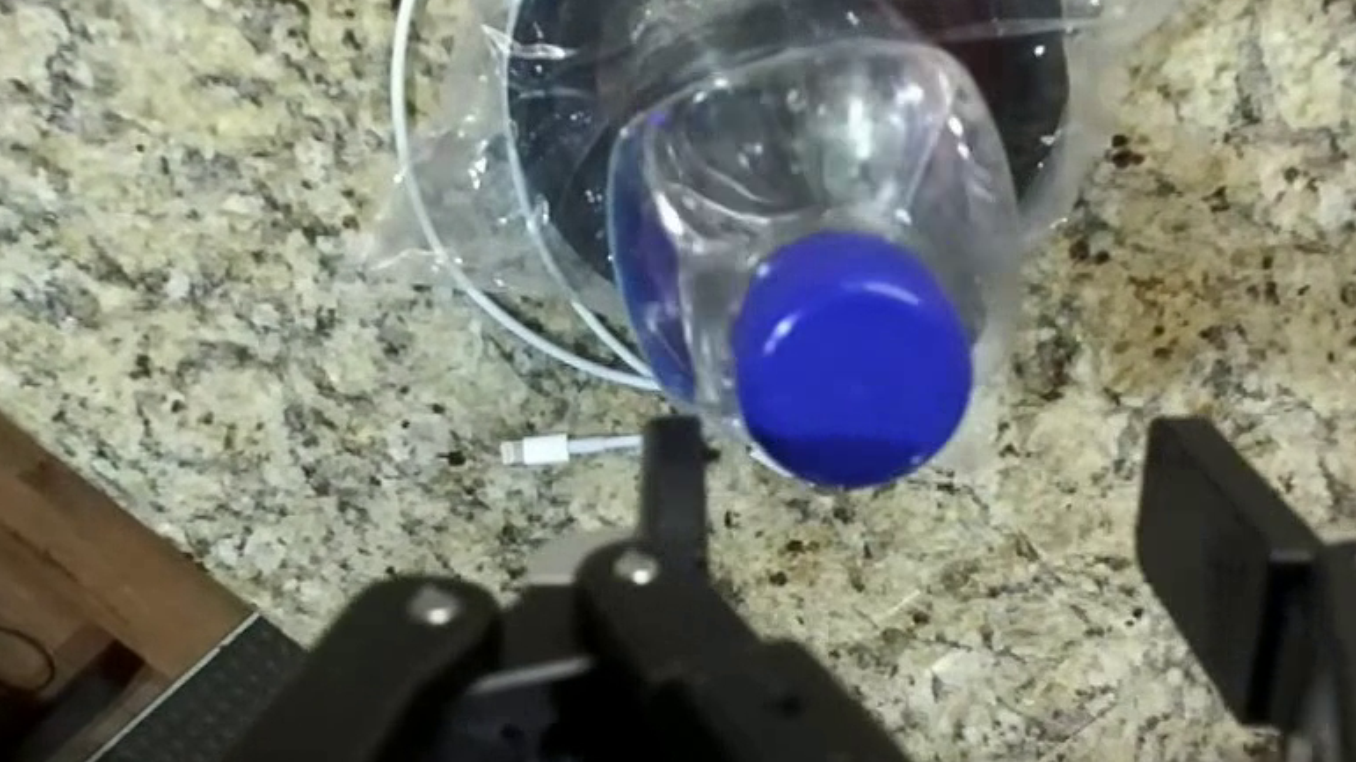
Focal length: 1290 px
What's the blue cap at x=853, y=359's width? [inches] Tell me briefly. The breadth of the blue cap at x=853, y=359 is about 1.1 inches.
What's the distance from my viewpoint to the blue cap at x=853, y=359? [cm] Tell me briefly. The blue cap at x=853, y=359 lies at roughly 15.2 centimetres from the camera.
